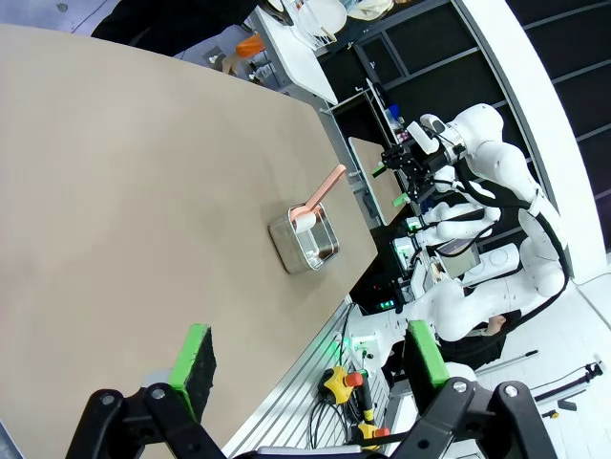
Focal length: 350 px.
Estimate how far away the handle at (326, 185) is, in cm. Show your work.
Physical size ≈ 10.7 cm
Edges: (308, 207), (343, 166)
Size in pixels = √((343 − 308)² + (207 − 166)²) = 54 px
Depth = focal length × physical size / size in pixels = 350 × 10.7 / 54 = 69.4 cm
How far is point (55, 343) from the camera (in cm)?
24.7
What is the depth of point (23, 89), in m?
0.276
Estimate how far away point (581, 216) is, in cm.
326.8
